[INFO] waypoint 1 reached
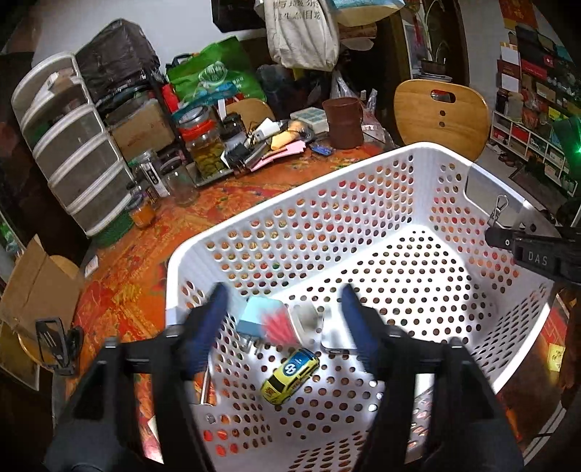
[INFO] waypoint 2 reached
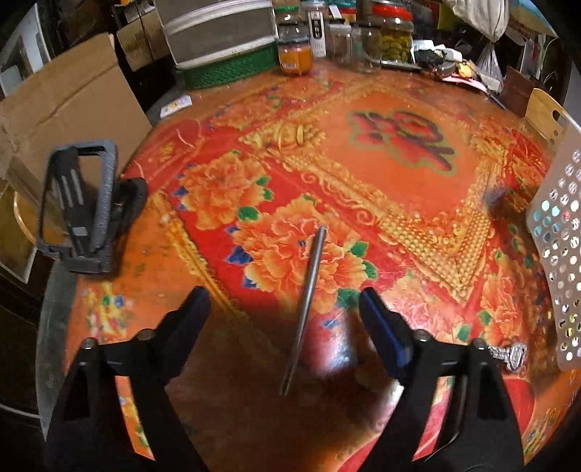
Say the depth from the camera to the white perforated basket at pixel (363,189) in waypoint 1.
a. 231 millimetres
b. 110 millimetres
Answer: a
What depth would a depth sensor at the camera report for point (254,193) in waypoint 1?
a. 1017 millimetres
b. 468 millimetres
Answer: b
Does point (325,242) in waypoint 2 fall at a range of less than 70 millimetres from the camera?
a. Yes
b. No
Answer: b
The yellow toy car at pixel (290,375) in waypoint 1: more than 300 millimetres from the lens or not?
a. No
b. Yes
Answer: a
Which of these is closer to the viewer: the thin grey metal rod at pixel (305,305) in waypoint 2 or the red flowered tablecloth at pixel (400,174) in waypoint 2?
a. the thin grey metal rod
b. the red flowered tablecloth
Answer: a
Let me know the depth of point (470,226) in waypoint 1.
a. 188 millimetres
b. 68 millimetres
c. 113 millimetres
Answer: a
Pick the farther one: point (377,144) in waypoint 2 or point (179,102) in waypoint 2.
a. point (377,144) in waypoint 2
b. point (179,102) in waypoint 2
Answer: b
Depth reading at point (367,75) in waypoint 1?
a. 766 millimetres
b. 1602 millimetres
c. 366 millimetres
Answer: a
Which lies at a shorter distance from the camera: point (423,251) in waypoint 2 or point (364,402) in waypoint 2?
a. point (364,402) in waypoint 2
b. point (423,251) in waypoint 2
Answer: a
